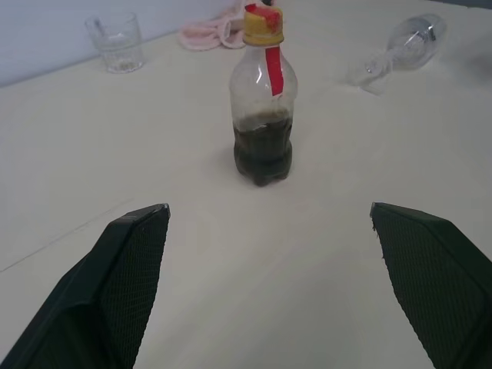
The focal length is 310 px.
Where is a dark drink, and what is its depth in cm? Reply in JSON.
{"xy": [262, 146], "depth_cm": 28.1}
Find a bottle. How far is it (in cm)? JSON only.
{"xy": [264, 81], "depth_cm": 24.5}
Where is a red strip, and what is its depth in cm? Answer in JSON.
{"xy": [272, 53], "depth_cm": 23.2}
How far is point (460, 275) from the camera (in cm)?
6.3
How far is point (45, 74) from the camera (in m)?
0.505
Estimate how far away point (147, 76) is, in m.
0.489
